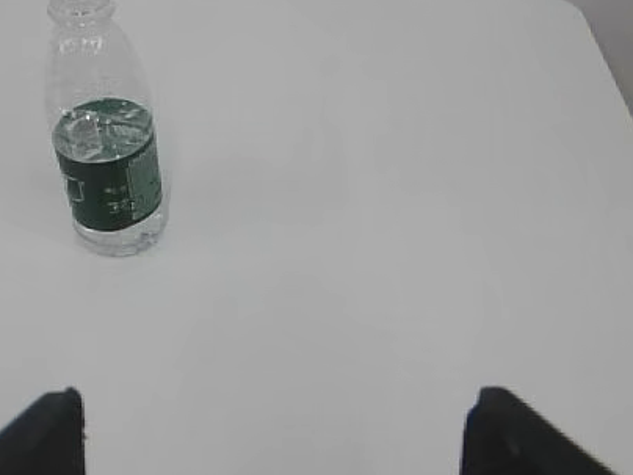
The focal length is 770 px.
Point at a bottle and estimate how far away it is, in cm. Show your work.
Location: (101, 116)
Edge pixels: (49, 118), (150, 101)
Apparent size = √((150 - 49)² + (118 - 101)²) = 102 px
Physical size ≈ 5.5 cm
Distance from the camera = focal length · physical size / apparent size = 770 · 5.5 / 102 = 41.5 cm
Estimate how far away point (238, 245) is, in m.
0.483
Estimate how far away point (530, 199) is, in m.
0.526
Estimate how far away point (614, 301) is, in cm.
46.5
